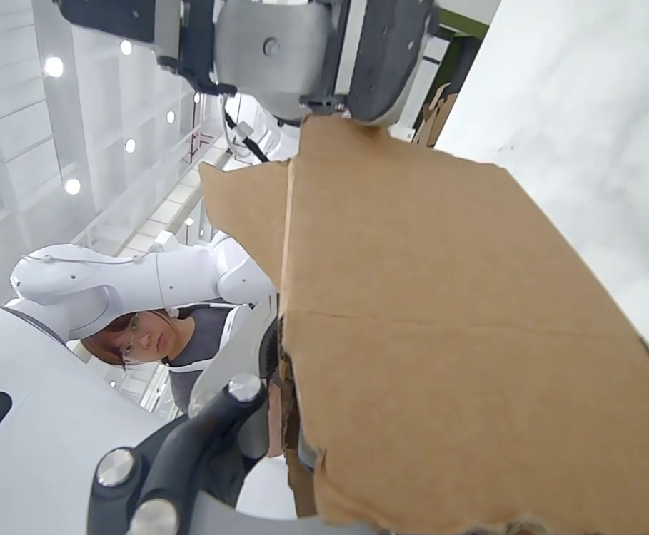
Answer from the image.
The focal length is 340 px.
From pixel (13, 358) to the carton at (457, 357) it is 42.6 cm.
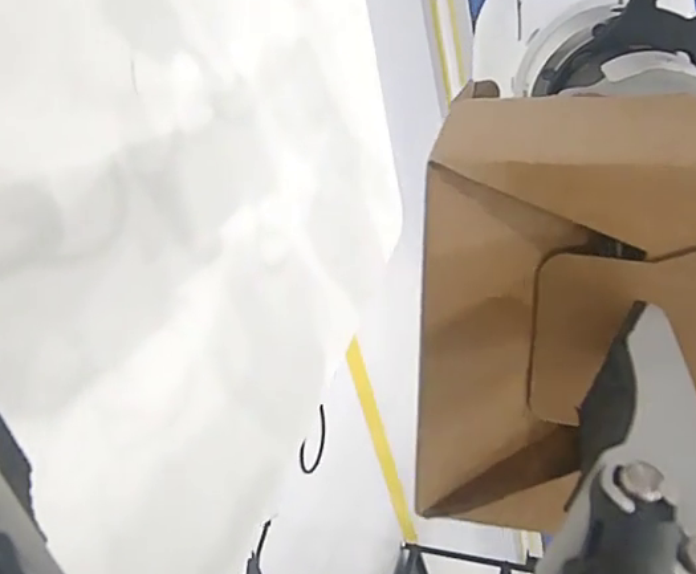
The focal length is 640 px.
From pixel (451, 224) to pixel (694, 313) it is 4.8 cm.
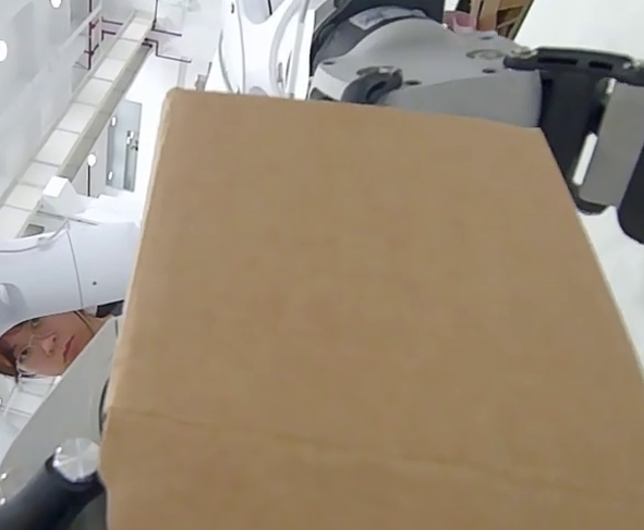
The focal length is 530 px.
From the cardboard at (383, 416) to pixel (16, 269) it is 46.1 cm.
